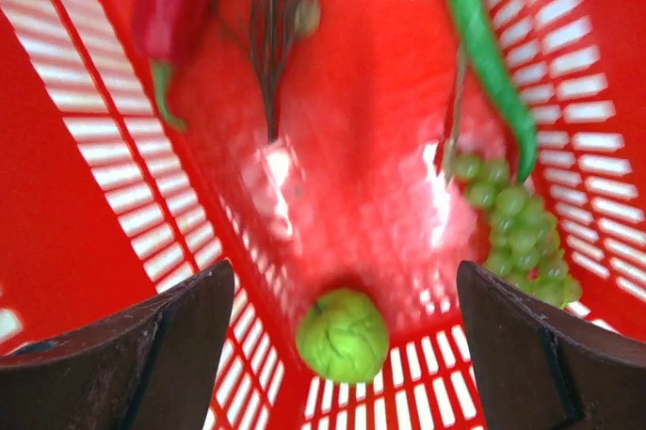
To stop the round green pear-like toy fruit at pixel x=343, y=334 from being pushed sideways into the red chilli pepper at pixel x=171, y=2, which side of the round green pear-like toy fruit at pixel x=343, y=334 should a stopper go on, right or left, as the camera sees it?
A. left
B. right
A. left
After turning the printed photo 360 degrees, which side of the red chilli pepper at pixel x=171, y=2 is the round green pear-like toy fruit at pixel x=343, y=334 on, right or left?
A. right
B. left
A. right
